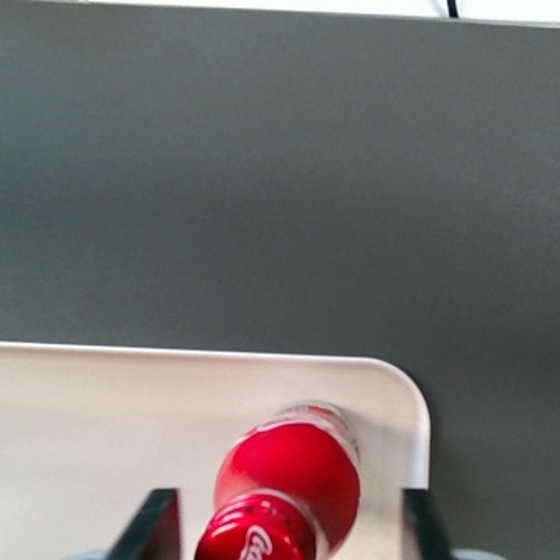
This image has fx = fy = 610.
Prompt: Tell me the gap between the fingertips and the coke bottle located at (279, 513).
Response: approx. 1.6 centimeters

